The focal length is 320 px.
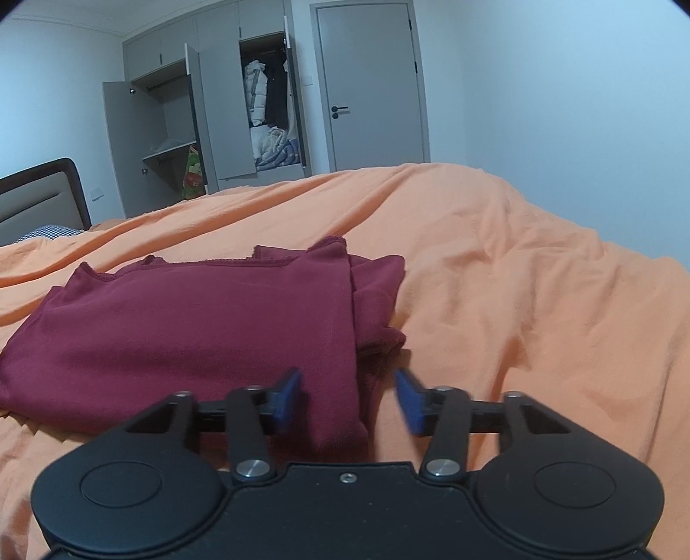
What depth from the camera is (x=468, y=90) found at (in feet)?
7.66

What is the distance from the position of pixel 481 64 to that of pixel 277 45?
5.990 ft

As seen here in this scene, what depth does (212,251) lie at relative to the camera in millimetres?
465

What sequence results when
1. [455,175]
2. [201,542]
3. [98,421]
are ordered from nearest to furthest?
[201,542] < [98,421] < [455,175]

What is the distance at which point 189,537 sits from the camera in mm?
40

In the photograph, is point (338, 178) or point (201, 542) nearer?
point (201, 542)

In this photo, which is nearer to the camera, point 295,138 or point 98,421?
point 98,421

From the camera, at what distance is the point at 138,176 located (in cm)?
264.9

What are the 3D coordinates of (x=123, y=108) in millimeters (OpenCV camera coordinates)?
(-2163, -1712, 2292)

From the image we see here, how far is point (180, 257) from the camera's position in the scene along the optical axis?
1.491 ft

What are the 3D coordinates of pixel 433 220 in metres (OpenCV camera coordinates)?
(0.118, -0.080, 0.418)

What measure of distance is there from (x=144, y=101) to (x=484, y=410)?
12.718ft

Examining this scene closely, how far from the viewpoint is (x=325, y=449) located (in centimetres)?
11.0

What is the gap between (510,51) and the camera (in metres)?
1.52

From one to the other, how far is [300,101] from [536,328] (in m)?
2.88

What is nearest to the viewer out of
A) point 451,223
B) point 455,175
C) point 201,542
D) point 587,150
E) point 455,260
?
point 201,542

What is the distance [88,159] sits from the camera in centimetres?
194.5

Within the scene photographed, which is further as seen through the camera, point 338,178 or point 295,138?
point 295,138

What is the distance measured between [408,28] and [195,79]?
1898mm

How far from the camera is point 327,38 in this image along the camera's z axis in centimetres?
227.1

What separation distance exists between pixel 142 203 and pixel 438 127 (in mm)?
2940

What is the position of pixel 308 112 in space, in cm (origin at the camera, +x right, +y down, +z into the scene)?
(-32.7, -148.1, 258.3)

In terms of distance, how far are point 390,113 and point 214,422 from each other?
2.98m
